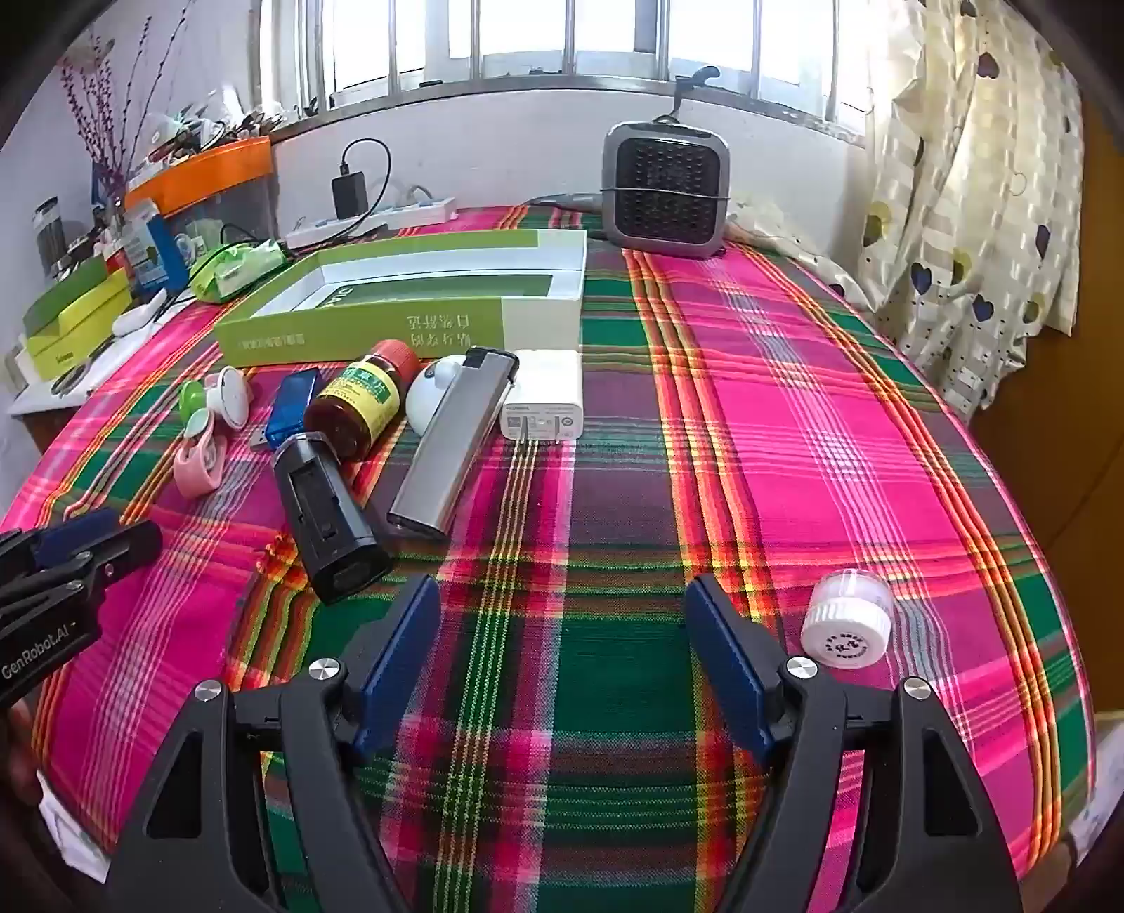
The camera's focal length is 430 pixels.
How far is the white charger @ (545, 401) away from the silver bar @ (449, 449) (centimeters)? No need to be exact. Roughly 4 centimeters
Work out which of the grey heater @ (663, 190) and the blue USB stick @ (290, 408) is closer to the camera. The blue USB stick
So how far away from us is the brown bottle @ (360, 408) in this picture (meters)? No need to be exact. Roughly 0.15 meters
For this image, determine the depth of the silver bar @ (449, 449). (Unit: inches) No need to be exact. Roughly 6 inches
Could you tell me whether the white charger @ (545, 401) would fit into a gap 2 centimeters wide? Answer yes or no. No
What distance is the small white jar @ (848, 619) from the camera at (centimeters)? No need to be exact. Roughly 9 centimeters
